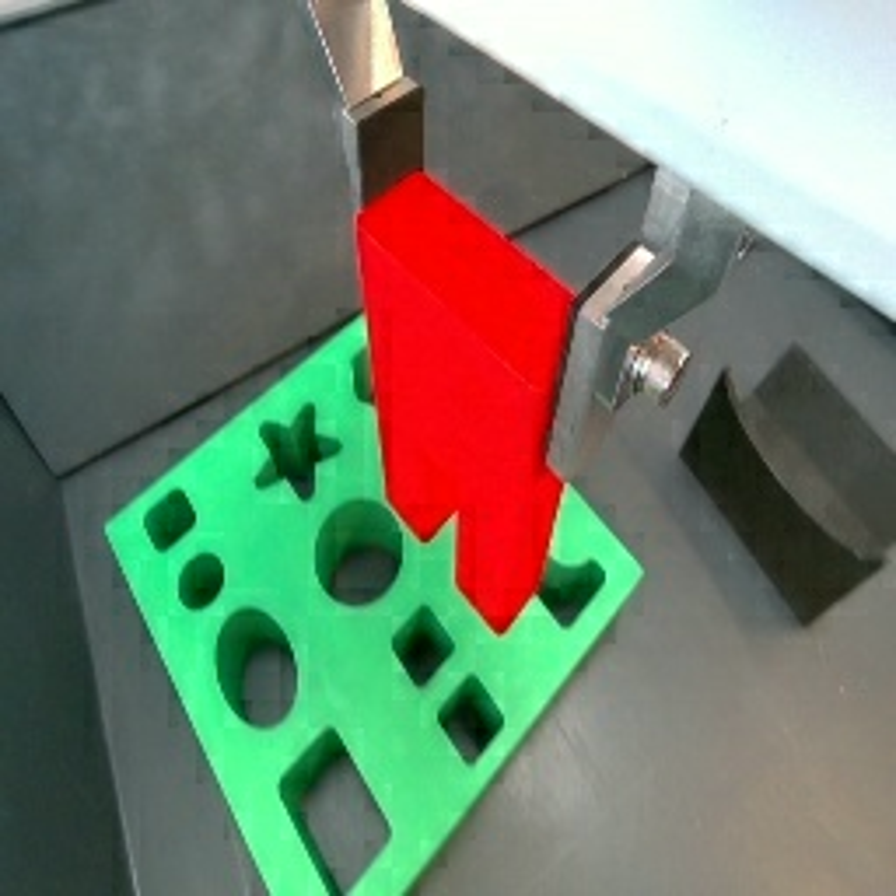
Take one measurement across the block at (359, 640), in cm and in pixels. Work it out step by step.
Physical span: about 24.0 cm
Edges: (163, 480), (507, 762)
Apparent span = sqrt((507 - 163)^2 + (762 - 480)^2) = 445 px
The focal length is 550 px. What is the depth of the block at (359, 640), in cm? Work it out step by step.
Depth = focal length * physical span / apparent span = 550 * 24.0 / 445 = 29.7 cm
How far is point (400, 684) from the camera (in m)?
0.292
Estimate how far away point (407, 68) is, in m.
0.443
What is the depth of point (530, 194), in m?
0.501
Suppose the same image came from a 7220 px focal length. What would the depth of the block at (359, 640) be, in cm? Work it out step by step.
Depth = focal length * physical span / apparent span = 7220 * 24.0 / 445 = 389.4 cm
